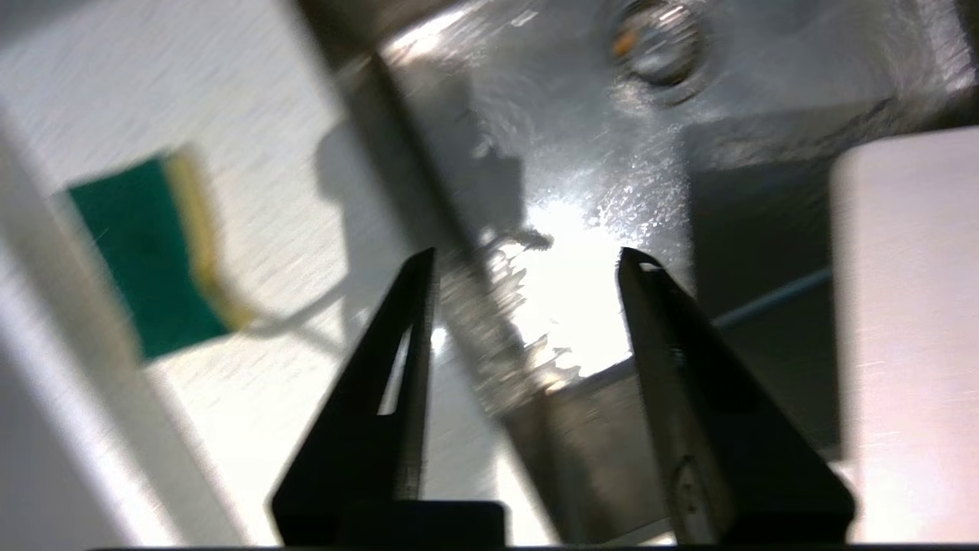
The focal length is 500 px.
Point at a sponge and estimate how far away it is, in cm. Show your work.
Position in the image: (144, 211)
Endpoints: (128, 168), (195, 344)
Span in the image = √((195 − 128)² + (344 − 168)²) = 188 px
Real span ≈ 9.3 cm
Depth = focal length × real span / span in the image = 500 × 9.3 / 188 = 24.7 cm
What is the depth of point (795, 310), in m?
0.469
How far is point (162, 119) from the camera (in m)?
0.251
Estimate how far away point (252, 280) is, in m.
0.261
